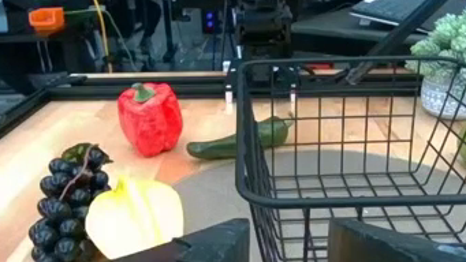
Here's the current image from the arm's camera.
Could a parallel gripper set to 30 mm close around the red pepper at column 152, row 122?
nope
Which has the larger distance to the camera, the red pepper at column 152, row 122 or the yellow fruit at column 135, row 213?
the red pepper
